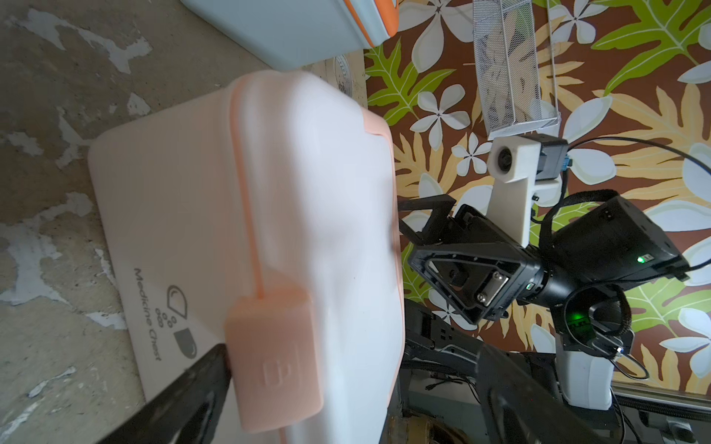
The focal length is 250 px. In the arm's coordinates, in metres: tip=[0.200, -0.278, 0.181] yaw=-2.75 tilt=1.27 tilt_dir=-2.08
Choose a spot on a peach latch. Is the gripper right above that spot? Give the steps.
Peach latch: pixel (275, 361)
Going straight down, the gripper lands at: (190, 336)
Gap right in the picture ≈ -0.014 m (as if seen from straight overhead; perspective puts the point's pixel right of the landing spot)
Gap up in the picture ≈ 0.000 m
Picture right, in the arm's axes = (cos(yaw), sin(yaw)) = (cos(-2.75), sin(-2.75)) = (-0.924, -0.382)
Picture up, in the arm's axes = (-sin(yaw), cos(yaw)) = (0.382, -0.924)
Move = gap right × picture right + gap up × picture up = -0.014 × (-0.924, -0.382) + 0.000 × (0.382, -0.924) = (0.013, 0.005) m
Target = tip + move = (0.200, -0.278) + (0.013, 0.005) = (0.213, -0.273) m
Length of the move = √(0.013² + 0.005²) = 0.014 m
Lined up (within 0.02 m)? 0.014 < 0.02, so yes
